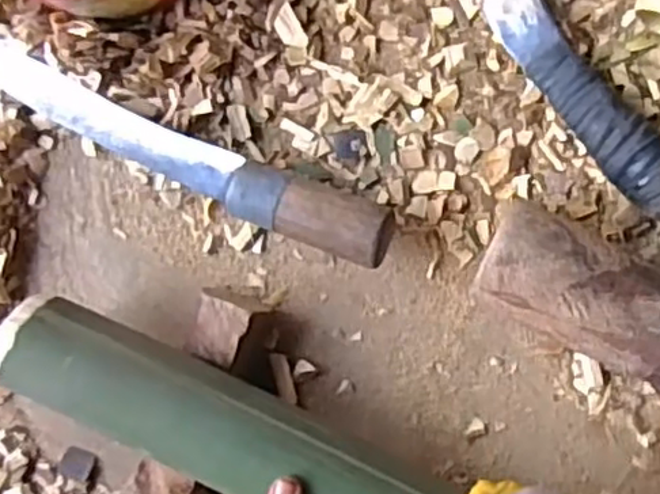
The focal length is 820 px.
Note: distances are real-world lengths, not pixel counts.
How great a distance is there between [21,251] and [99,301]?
0.068 metres

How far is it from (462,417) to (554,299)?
12.2cm

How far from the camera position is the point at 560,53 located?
52.8 cm

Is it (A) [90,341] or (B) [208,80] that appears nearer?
(A) [90,341]

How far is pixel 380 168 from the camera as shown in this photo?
1.872 ft

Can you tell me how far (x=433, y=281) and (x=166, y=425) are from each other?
0.195 m

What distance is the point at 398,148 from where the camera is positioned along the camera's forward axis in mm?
567

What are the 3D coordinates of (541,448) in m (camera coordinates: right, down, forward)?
(0.144, 0.136, 0.563)

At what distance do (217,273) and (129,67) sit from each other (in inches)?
6.27

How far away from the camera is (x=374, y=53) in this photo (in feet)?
1.867

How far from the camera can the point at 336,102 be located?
575 mm

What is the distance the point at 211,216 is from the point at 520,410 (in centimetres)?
25.3

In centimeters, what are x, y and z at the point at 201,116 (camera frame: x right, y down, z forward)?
(-9.0, -9.3, 58.2)

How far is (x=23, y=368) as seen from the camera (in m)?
0.523

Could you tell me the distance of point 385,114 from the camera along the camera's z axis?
0.562 meters

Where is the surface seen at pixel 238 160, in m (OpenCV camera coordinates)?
(-0.062, -0.059, 0.561)

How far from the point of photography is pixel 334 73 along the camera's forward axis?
573mm

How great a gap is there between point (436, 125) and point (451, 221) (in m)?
0.068

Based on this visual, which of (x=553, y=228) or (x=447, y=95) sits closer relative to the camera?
(x=553, y=228)

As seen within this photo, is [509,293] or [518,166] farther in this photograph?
[518,166]

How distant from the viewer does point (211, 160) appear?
1.829 feet
